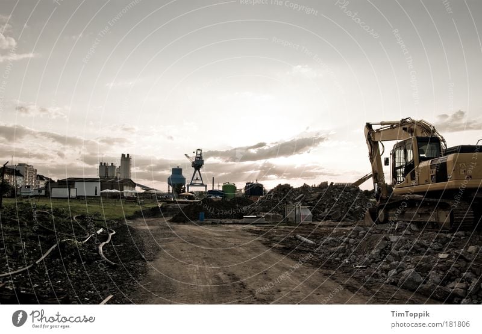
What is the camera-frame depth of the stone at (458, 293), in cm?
730.9
